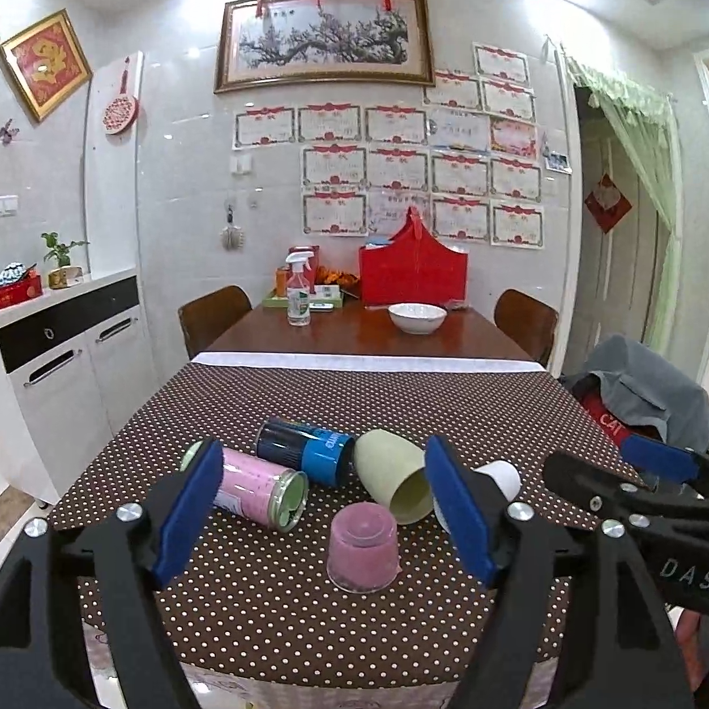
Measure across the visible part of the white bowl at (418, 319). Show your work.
Physical span ≈ 15.0 cm
Edge pixels: (391, 318), (444, 318)
Span in the image = 444 − 391 = 53 px
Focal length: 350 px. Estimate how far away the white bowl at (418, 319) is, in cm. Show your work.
Distance from the camera = focal length × physical span / span in the image = 350 × 15.0 / 53 = 99.1 cm
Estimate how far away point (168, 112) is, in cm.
126.2
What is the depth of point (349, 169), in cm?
132.0
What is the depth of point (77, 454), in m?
1.096
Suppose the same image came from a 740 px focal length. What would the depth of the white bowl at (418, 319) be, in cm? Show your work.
Distance from the camera = focal length × physical span / span in the image = 740 × 15.0 / 53 = 209.4 cm
